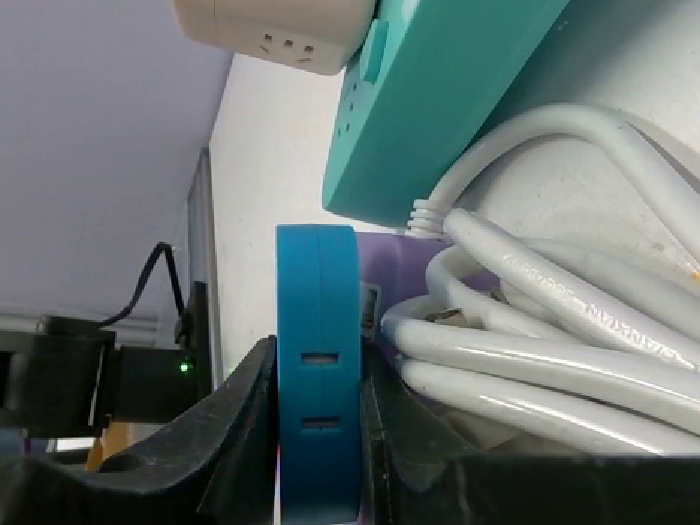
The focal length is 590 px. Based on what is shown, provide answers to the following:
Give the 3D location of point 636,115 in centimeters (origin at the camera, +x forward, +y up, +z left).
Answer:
(13.1, 3.2, -6.3)

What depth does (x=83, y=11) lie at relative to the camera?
1.890 ft

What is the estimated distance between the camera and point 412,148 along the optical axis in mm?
170

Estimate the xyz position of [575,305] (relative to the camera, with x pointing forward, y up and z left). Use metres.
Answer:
(0.103, -0.008, -0.039)

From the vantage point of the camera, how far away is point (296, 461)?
0.11m

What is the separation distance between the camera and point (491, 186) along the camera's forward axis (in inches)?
6.97

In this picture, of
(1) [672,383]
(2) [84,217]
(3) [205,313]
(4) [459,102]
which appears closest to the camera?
(1) [672,383]

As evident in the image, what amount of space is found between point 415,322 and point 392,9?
83 mm

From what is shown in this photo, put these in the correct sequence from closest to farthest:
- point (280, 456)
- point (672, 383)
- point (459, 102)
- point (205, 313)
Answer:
1. point (672, 383)
2. point (280, 456)
3. point (459, 102)
4. point (205, 313)

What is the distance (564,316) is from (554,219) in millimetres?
48

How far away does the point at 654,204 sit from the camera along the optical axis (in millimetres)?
107

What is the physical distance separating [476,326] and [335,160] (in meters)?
0.09

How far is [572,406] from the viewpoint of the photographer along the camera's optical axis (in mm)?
91

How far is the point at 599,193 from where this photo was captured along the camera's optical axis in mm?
133

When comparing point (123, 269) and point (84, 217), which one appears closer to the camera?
point (84, 217)

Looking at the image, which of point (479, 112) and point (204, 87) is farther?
point (204, 87)

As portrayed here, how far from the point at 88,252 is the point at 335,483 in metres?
0.80

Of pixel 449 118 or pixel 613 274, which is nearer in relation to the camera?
pixel 613 274

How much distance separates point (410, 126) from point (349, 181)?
0.099 ft

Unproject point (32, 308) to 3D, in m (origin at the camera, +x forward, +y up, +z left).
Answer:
(0.926, -0.074, 0.506)

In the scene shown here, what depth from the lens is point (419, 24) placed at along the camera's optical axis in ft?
0.45

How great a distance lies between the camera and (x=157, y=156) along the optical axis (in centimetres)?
72.3

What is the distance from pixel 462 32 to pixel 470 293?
61 mm
